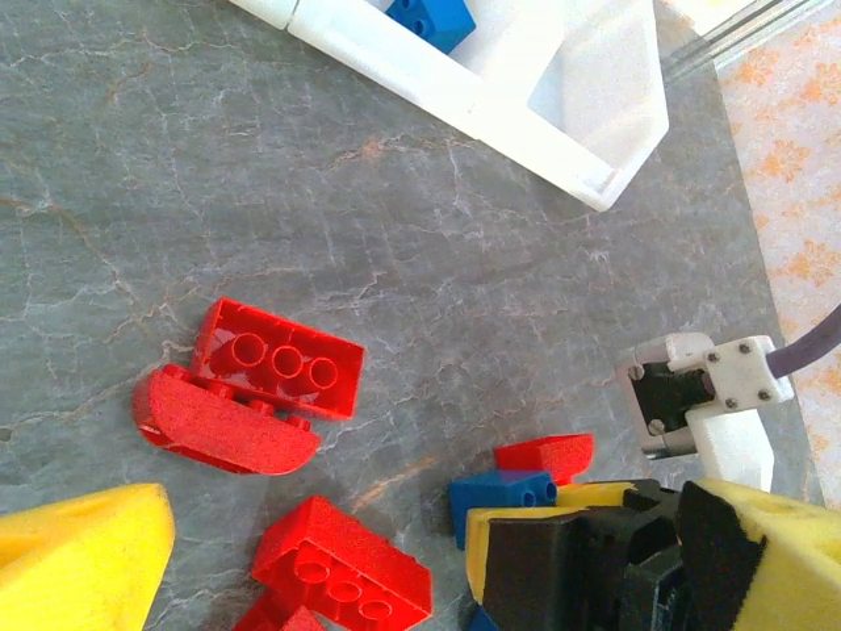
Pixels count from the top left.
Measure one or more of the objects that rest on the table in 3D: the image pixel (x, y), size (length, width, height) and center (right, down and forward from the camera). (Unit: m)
1. red toy brick: [176, 412], [0.062, 0.026, 0.032], [-0.073, 0.042, 0.185] m
2. red toy brick: [287, 364], [0.065, 0.034, 0.024], [-0.059, 0.021, 0.208] m

